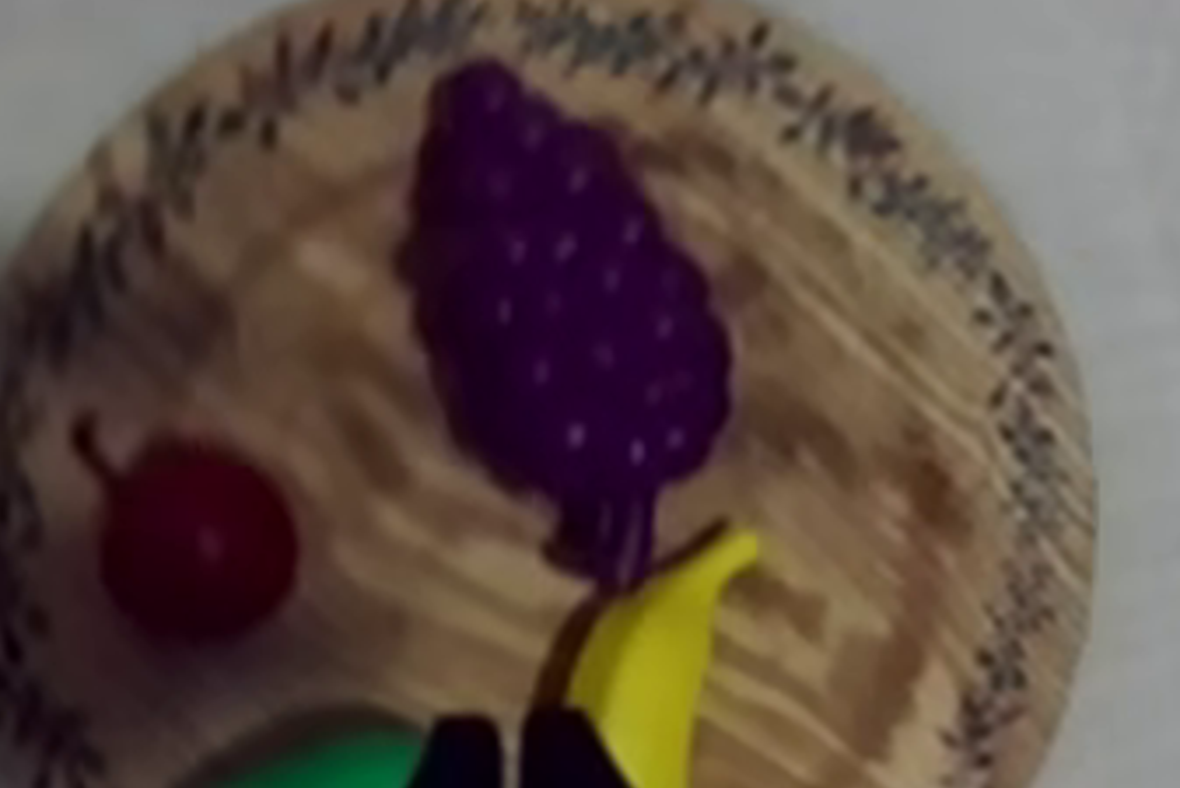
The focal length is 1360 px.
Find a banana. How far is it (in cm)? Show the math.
Position in the image: (642, 660)
Opposite edges: (579, 659), (702, 687)
Apparent size = √((702 − 579)² + (687 − 659)²) = 126 px
Physical size ≈ 3.3 cm
Distance from the camera = focal length × physical size / apparent size = 1360 × 3.3 / 126 = 35.6 cm
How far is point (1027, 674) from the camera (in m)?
0.376
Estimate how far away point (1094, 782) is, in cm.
39.0
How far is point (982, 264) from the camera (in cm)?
37.4
